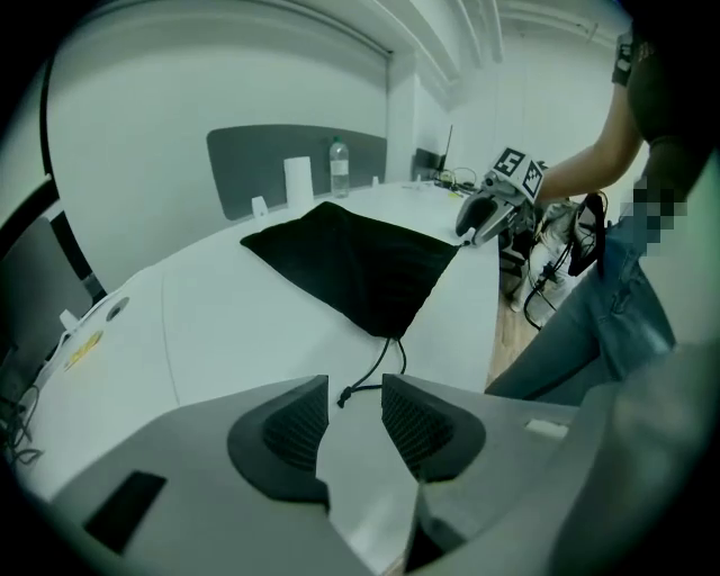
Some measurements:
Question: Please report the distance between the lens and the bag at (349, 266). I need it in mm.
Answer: approx. 223 mm

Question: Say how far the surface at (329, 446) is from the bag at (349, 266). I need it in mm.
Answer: approx. 190 mm

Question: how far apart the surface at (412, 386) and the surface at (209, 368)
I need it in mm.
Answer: approx. 168 mm

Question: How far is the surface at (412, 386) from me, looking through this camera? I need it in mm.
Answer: approx. 88 mm

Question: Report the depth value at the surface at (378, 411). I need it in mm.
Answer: approx. 104 mm

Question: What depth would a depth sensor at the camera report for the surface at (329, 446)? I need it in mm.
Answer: approx. 85 mm

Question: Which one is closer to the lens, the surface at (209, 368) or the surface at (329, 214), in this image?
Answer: the surface at (209, 368)

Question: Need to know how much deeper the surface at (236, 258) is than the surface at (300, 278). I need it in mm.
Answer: approx. 48 mm

